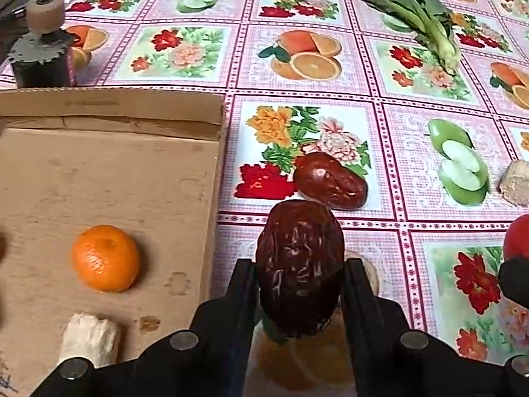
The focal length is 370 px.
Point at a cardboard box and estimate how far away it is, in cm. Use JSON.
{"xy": [42, 166], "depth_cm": 22.5}
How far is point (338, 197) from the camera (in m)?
0.225
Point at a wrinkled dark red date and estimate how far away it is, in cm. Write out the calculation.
Location: (301, 240)
Endpoints: (299, 200), (299, 336)
Apparent size = 336 - 200 = 136 px
Physical size ~ 4.4 cm
Distance = focal length * physical size / apparent size = 370 * 4.4 / 136 = 12.0 cm
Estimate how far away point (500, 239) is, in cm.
23.6
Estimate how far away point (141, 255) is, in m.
0.197
